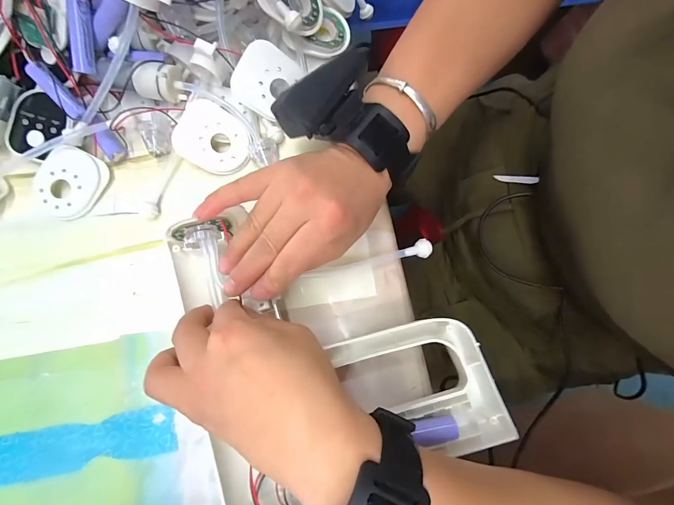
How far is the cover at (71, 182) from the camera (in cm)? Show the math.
Endpoints: (87, 152), (48, 214)
True size ≈ 5.8 cm
Apparent size = sqrt((87 - 48)^2 + (214 - 152)^2) = 73 px
Focal length ≈ 340 px
Depth = focal length * true size / apparent size = 340 * 5.8 / 73 = 27.0 cm
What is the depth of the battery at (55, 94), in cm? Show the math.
Endpoints: (28, 62), (81, 116)
True size ≈ 5.9 cm
Apparent size = sqrt((81 - 28)^2 + (116 - 62)^2) = 76 px
Depth = focal length * true size / apparent size = 340 * 5.9 / 76 = 26.4 cm
